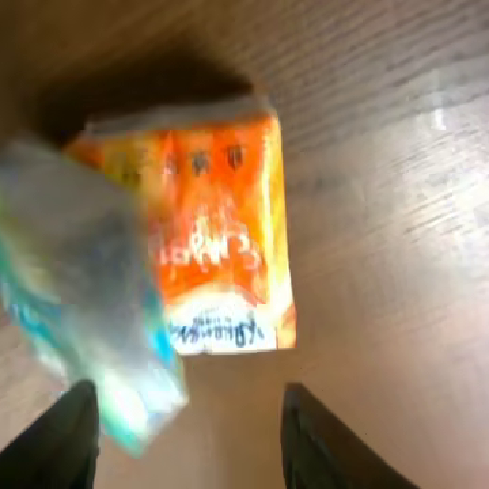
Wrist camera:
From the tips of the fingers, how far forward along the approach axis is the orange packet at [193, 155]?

3.6 cm.

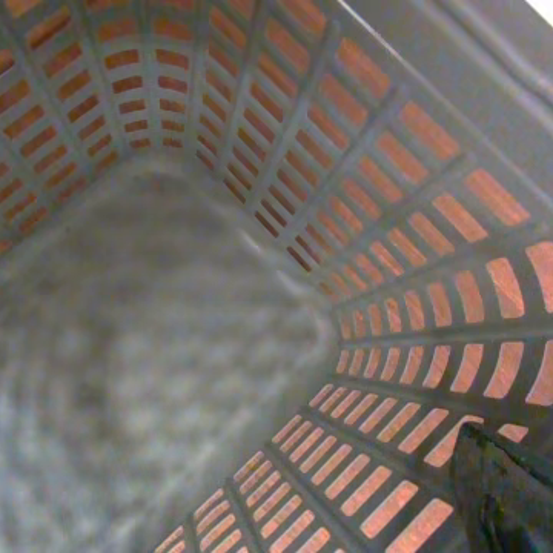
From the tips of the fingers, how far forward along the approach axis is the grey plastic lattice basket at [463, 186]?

11.5 cm.

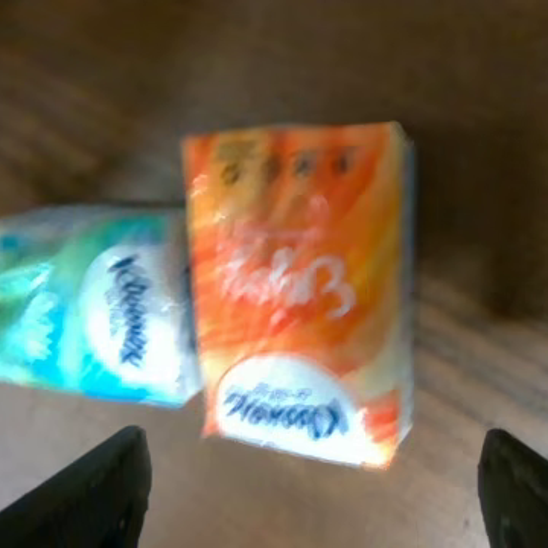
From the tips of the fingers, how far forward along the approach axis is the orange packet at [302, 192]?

2.9 cm.

